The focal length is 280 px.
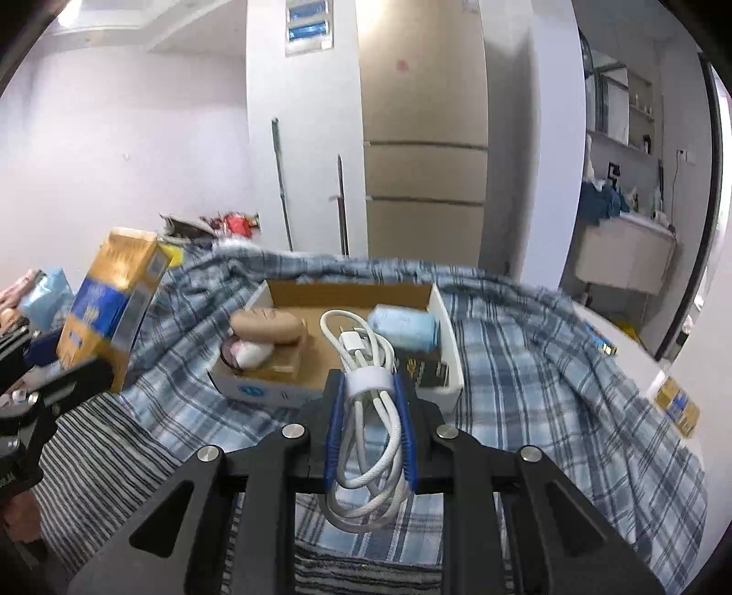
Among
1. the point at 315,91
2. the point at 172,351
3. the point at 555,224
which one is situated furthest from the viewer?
the point at 315,91

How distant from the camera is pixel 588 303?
1.564 meters

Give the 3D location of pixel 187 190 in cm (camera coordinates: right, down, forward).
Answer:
(-193.4, -125.2, 242.9)

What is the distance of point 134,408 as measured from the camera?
0.760 feet

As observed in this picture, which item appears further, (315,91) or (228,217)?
(228,217)

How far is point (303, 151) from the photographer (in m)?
1.596

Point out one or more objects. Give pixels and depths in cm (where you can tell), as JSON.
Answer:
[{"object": "blue plaid cloth", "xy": [526, 348], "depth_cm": 31.9}, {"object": "white strap", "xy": [369, 382], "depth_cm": 10.9}, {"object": "pale blue soft roll", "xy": [405, 327], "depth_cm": 31.5}, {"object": "open cardboard box", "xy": [446, 339], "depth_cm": 29.6}, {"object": "dark packet", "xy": [423, 372], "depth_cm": 25.9}, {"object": "coiled white cable", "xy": [368, 412]}]

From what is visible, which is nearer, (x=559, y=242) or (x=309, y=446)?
(x=309, y=446)

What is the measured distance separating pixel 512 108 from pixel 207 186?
10.086 ft

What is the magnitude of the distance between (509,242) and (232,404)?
161.2 centimetres

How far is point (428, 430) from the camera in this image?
81mm

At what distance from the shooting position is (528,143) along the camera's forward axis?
104.6cm

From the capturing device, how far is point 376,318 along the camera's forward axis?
0.329 meters

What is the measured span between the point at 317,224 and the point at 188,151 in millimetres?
1981

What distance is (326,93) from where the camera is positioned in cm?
135.5

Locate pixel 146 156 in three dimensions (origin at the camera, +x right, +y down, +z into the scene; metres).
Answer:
(-2.095, -1.425, 1.786)

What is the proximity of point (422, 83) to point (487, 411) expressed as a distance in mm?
1178

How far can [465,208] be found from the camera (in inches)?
43.66
